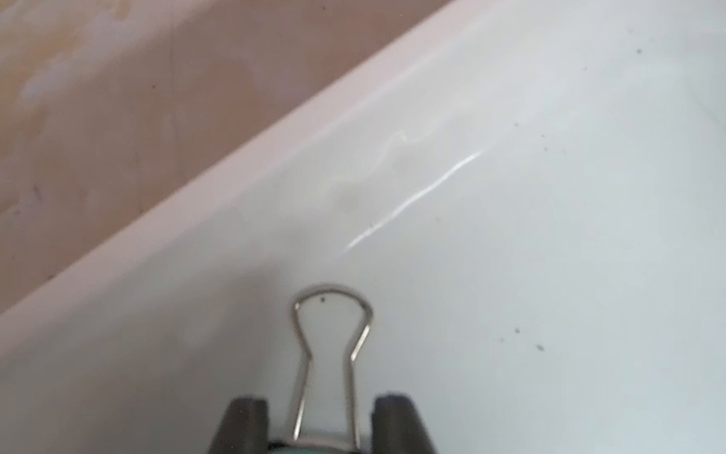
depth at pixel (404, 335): 141 millimeters
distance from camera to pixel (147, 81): 145 millimeters
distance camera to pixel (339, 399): 140 millimeters
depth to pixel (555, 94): 140 millimeters
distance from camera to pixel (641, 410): 141 millimeters
